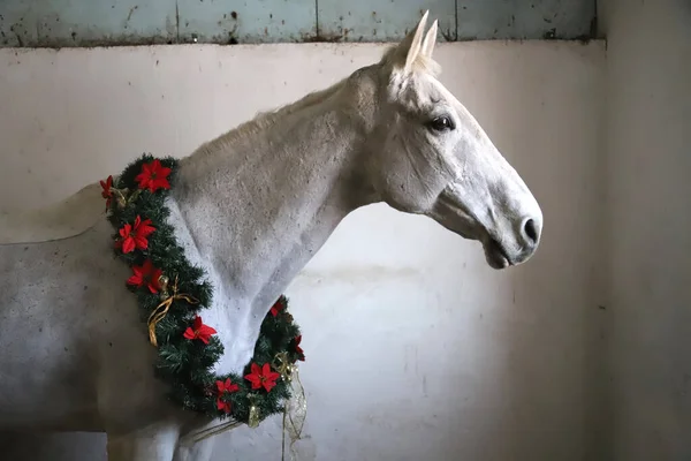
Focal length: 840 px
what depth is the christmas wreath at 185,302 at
~213.2 cm
